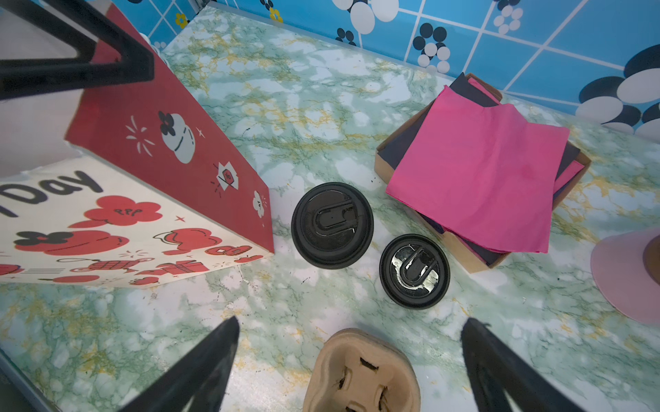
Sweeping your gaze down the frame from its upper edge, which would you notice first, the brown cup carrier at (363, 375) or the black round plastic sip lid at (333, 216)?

the black round plastic sip lid

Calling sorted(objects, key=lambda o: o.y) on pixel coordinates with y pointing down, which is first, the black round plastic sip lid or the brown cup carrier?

the black round plastic sip lid

